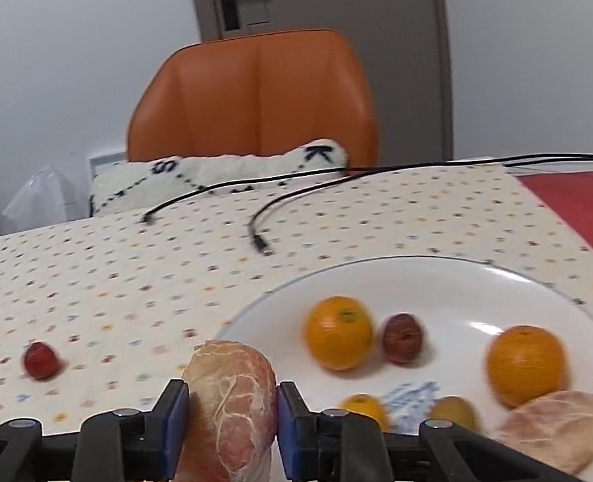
which of the surface at [142, 81] and the surface at [462, 339] does the camera see from farther away surface at [142, 81]
Could you estimate how far the surface at [226, 390] is from the camera, in mm? A rough figure will do. Leave out the unit. 125
Depth estimate for the surface at [32, 264], please. (in mm) A rough figure will do. Leave out the unit. 429
what's the real distance the surface at [86, 212] to the surface at [475, 481]
(in mm) A rough figure will do. Leave out the unit. 1746
How far is the surface at [131, 470] to the surface at [226, 390], in mm? A rough figure will do. Leave out the unit. 43
